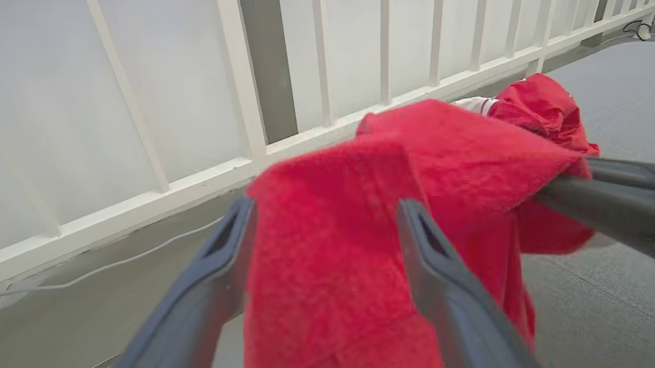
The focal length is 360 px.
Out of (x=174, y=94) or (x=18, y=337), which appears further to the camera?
(x=174, y=94)

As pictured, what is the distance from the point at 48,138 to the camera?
746 millimetres

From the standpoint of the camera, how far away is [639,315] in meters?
0.359

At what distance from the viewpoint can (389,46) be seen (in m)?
0.896

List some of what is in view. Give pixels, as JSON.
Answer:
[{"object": "clothing", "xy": [320, 305]}]

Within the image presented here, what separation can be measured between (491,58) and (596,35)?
844mm

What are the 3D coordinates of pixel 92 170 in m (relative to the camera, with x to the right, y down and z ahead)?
(-0.557, -0.033, 0.826)

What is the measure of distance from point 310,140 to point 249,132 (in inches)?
6.34

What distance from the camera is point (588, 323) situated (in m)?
0.386

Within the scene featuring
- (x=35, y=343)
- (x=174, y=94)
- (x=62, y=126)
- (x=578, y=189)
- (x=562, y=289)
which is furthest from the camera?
(x=174, y=94)

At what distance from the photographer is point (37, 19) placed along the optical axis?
25.88 inches

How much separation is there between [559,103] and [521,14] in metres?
1.003

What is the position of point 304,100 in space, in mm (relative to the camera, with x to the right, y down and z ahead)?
(-68, -248, 1059)

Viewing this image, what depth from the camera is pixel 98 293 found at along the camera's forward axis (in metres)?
0.735

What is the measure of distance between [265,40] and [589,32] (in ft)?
4.784

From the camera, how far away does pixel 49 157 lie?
2.497 feet

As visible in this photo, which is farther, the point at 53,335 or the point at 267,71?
the point at 267,71

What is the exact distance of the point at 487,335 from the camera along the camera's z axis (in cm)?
6.8
